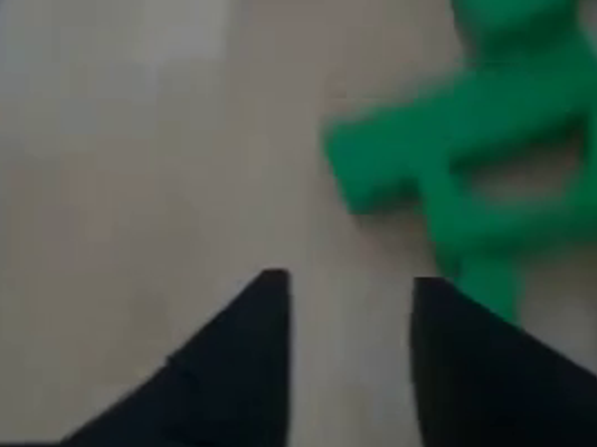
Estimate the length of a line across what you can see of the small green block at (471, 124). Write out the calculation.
Actual span ≈ 2.9 cm
Edge pixels: (453, 79), (486, 162)
Apparent span = √((486 − 453)² + (162 − 79)²) = 89 px
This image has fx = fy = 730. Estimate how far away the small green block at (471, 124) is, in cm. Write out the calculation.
Distance from the camera = focal length × actual span ÷ apparent span = 730 × 2.9 ÷ 89 = 23.8 cm
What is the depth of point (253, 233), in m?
0.249
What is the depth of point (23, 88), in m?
0.301
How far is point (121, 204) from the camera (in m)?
0.267
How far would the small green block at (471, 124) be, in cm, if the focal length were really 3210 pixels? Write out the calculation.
Distance from the camera = focal length × actual span ÷ apparent span = 3210 × 2.9 ÷ 89 = 104.6 cm
